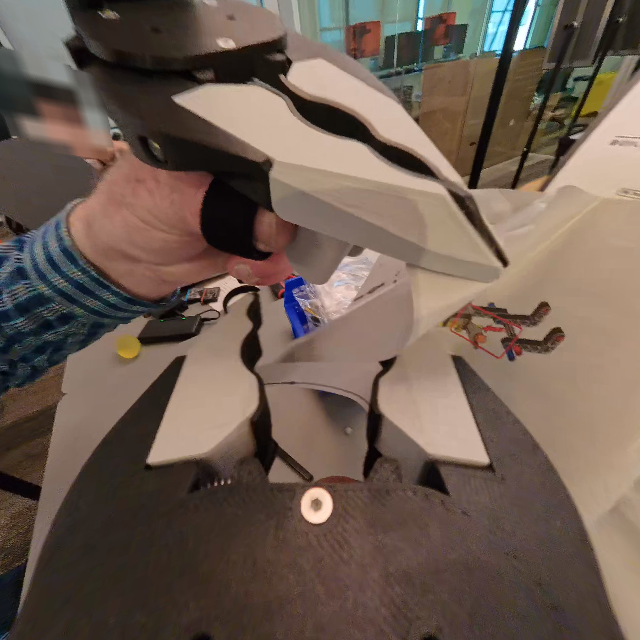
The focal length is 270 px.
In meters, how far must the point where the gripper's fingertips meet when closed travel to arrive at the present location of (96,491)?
0.12

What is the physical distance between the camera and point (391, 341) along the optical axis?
0.269ft

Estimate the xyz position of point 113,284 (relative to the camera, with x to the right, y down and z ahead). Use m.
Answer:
(-0.124, -0.021, 0.161)

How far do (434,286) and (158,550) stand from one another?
80mm

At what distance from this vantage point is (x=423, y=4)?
163.87 inches

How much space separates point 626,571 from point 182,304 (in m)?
0.73

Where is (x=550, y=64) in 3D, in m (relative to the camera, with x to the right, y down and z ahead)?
(1.177, -1.303, 1.371)

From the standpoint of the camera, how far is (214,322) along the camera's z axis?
0.62 metres

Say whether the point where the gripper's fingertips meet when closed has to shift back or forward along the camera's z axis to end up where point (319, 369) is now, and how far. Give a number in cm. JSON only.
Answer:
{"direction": "forward", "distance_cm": 10.3}

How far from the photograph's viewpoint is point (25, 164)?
64.5cm

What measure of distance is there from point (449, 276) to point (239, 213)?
0.228 ft

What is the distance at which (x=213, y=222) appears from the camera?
0.09 m

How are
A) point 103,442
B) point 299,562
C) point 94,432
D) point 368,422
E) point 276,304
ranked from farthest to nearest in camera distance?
point 276,304 → point 94,432 → point 368,422 → point 103,442 → point 299,562

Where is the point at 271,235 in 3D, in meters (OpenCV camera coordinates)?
(-0.017, -0.030, 0.095)

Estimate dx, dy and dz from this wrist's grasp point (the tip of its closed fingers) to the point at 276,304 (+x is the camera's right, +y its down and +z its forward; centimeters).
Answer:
(-10.0, -2.0, 46.4)

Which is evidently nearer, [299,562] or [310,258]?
[299,562]

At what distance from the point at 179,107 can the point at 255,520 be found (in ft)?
0.34

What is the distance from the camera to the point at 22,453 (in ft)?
3.87

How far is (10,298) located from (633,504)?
0.35 m

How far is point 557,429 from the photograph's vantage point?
5.31 inches

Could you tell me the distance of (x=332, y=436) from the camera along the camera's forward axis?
38.4 centimetres

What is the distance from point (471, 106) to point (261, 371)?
326.5cm

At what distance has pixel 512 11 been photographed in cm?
106.7

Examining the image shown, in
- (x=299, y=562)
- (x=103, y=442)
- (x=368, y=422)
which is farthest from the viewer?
(x=368, y=422)

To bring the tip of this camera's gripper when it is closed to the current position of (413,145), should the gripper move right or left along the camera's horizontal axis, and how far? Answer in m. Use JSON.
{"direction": "right", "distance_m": 0.027}

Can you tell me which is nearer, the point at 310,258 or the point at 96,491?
the point at 96,491
